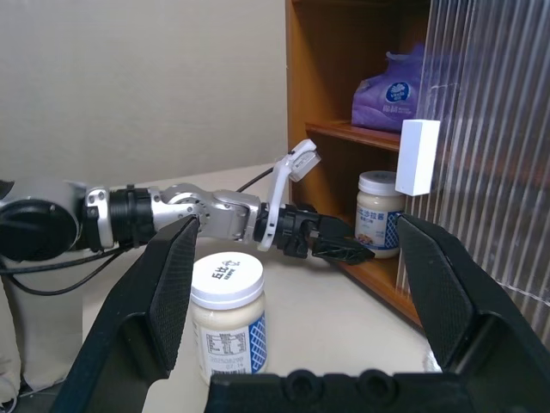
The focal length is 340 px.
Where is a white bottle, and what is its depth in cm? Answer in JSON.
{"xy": [228, 297], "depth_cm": 23.3}
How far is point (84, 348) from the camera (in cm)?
6.1
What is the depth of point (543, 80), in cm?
19.5
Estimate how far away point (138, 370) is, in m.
0.071
